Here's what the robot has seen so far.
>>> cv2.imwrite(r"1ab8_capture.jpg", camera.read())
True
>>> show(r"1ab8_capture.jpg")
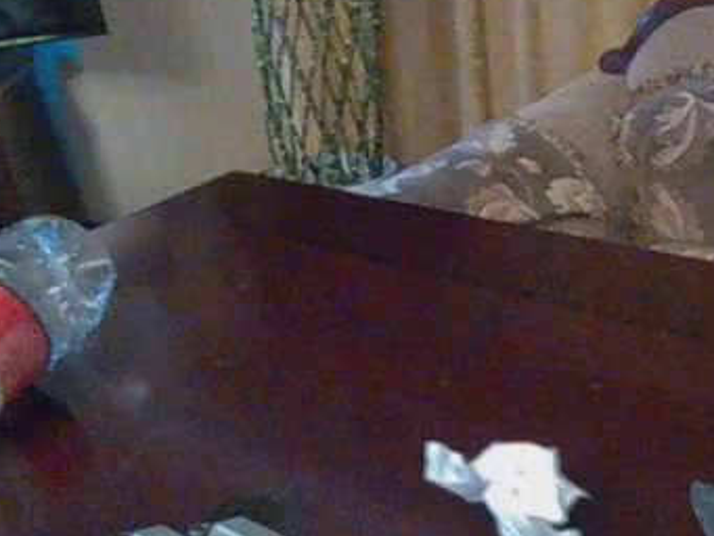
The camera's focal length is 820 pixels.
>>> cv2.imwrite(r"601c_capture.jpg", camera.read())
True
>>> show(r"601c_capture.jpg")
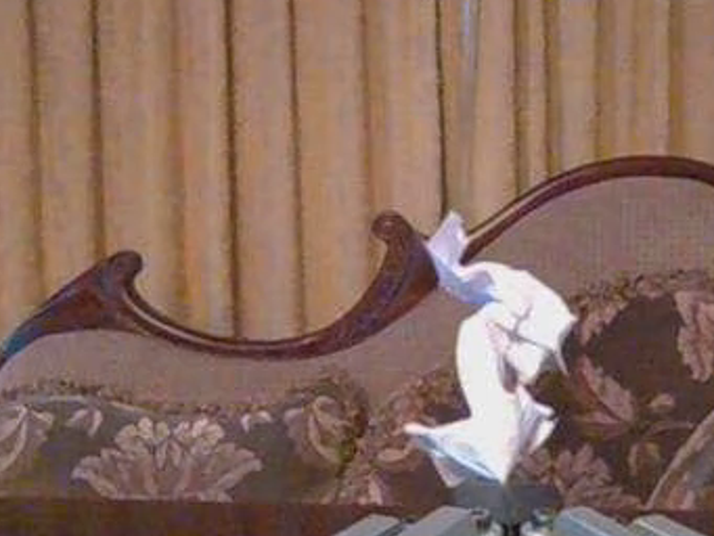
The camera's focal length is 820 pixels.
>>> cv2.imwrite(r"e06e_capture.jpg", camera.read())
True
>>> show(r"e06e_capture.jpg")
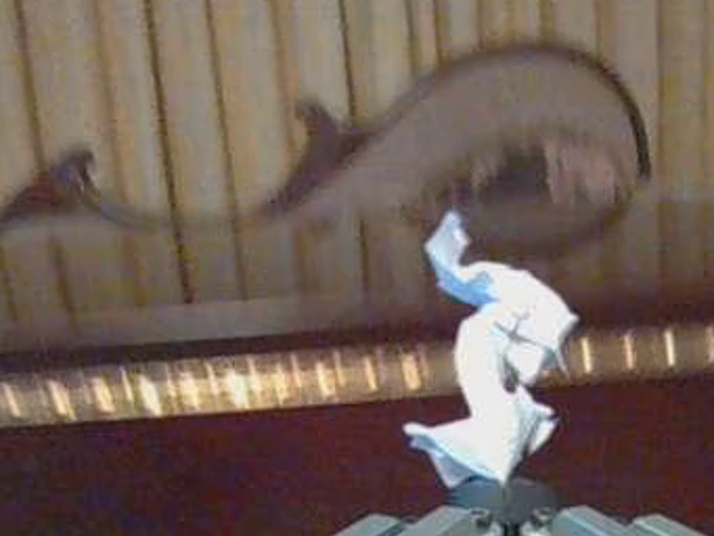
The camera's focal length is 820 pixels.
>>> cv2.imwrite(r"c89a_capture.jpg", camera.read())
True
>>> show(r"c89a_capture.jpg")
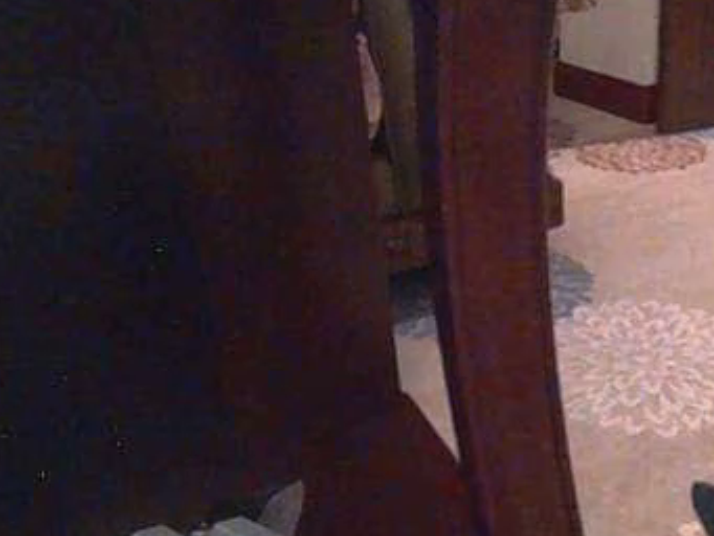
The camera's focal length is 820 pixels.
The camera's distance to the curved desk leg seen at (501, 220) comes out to 18 inches.
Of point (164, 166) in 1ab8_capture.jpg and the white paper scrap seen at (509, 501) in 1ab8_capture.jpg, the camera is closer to the white paper scrap seen at (509, 501) in 1ab8_capture.jpg.
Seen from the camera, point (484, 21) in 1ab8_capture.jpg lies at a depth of 94 inches.
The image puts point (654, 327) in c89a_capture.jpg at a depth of 44 inches.
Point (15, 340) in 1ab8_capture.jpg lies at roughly 15 inches from the camera.
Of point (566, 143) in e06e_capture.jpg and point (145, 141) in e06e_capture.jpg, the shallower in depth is point (566, 143) in e06e_capture.jpg.
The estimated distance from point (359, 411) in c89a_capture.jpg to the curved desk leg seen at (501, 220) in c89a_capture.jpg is 19 inches.
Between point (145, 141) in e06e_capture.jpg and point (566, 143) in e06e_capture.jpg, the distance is 53 inches.
